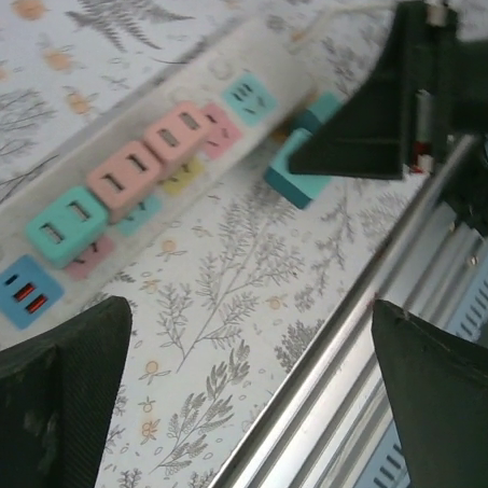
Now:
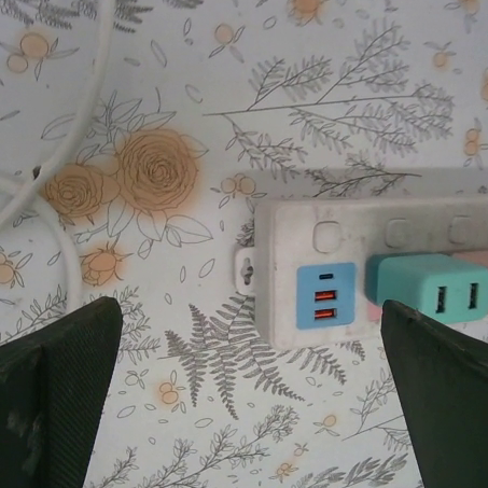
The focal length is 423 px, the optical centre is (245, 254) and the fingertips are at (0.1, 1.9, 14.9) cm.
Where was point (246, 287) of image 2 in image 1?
out of view
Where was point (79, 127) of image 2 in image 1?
out of view
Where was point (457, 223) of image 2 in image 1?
[87, 163]
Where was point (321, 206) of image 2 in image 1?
out of view
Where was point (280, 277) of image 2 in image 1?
out of view
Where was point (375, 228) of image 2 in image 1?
[19, 220]
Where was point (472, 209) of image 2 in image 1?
[93, 146]
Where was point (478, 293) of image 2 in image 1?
[84, 205]
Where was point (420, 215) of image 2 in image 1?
[49, 184]
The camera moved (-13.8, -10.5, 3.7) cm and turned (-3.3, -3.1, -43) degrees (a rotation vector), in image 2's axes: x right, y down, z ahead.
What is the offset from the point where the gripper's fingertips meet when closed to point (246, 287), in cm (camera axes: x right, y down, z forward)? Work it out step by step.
Match in image 1: out of view, so can't triangulate
Depth ≈ 23.8 cm
Right of the camera = (x - centre x) × depth / focal length = (246 - 245) × 23.8 / 423 = 0.1 cm
Down from the camera = (y - centre y) × depth / focal length = (287 - 254) × 23.8 / 423 = 1.9 cm
Offset = (right, down, depth) - fingertips = (0.1, 1.9, 23.8) - (0.1, 1.9, 14.9) = (0.0, 0.0, 8.9) cm
Between the fingers? no
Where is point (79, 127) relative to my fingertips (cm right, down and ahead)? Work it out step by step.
Match in image 1: out of view, so can't triangulate
Depth ≈ 18.8 cm
Right of the camera = (x - centre x) × depth / focal length = (79 - 245) × 18.8 / 423 = -7.4 cm
Down from the camera = (y - centre y) × depth / focal length = (127 - 254) × 18.8 / 423 = -5.6 cm
Offset = (right, down, depth) - fingertips = (-7.4, -5.6, 18.8) - (0.1, 1.9, 14.9) = (-7.5, -7.5, 3.9) cm
Between the fingers? no
